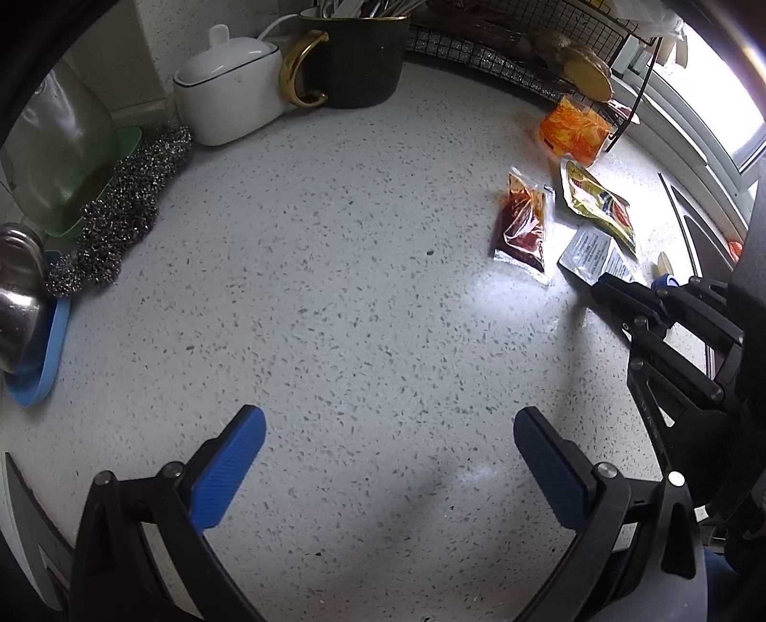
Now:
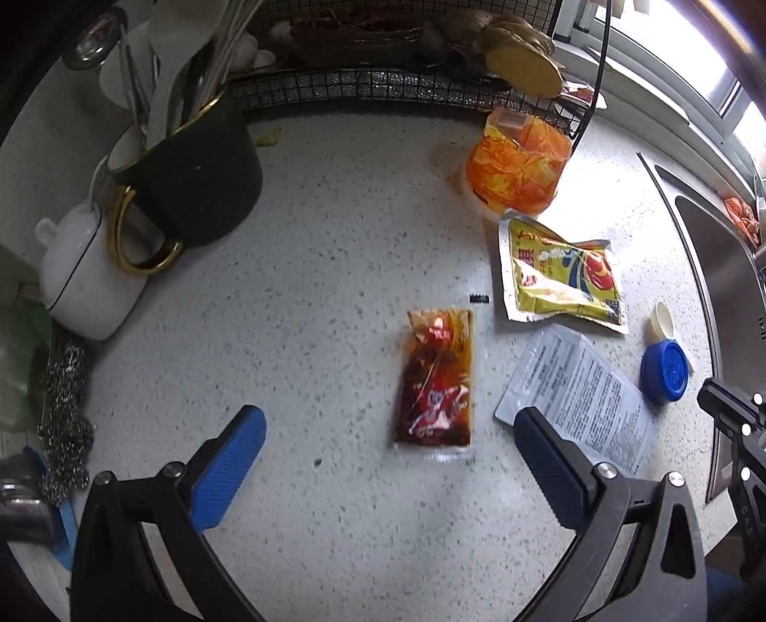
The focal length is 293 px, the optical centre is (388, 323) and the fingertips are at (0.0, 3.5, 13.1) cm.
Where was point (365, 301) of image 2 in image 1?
[473, 169]
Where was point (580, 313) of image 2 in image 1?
[610, 229]
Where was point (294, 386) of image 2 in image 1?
[418, 199]
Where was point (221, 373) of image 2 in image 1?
[350, 179]
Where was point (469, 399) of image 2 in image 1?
[544, 242]
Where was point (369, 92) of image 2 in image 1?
[478, 63]
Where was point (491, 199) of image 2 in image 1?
[556, 146]
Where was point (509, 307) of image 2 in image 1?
[567, 201]
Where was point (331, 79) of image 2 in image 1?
[454, 44]
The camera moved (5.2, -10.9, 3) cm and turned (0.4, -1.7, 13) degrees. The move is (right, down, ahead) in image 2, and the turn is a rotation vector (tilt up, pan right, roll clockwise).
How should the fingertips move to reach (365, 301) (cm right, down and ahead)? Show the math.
In image 1: (473, 169)
Lens distortion: too large to triangulate
Depth ≈ 15.1 cm
Right of the camera = (x − centre x) × depth / focal length = (365 − 388) × 15.1 / 293 = -1.2 cm
Down from the camera = (y − centre y) × depth / focal length = (301 − 323) × 15.1 / 293 = -1.1 cm
From the fingertips = (right, down, depth) − fingertips = (-1.2, -1.1, 15.1) − (0.0, 3.5, 13.1) = (-1.2, -4.6, 2.0) cm
Would closing now pinch that exact spot? no
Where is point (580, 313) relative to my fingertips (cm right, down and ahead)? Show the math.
In image 1: (610, 229)
Lens distortion: too large to triangulate
Depth ≈ 14.3 cm
Right of the camera ≈ 11.1 cm
Down from the camera ≈ -0.5 cm
From the fingertips = (right, down, depth) − fingertips = (11.1, -0.5, 14.3) − (0.0, 3.5, 13.1) = (11.1, -4.0, 1.2) cm
Would closing now pinch that exact spot? no
